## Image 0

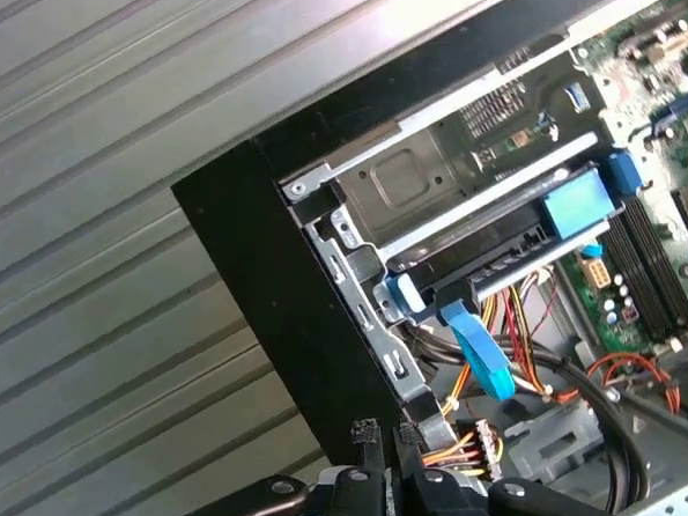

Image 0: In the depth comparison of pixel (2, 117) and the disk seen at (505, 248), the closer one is the disk seen at (505, 248).
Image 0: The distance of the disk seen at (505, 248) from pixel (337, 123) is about 4in.
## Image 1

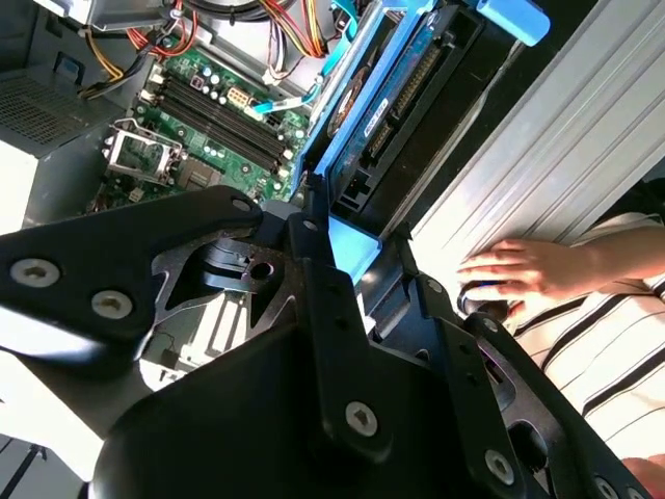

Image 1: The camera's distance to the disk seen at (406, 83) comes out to 5in.
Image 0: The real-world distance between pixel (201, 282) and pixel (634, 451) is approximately 12in.
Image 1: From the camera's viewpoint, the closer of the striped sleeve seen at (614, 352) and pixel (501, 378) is pixel (501, 378).
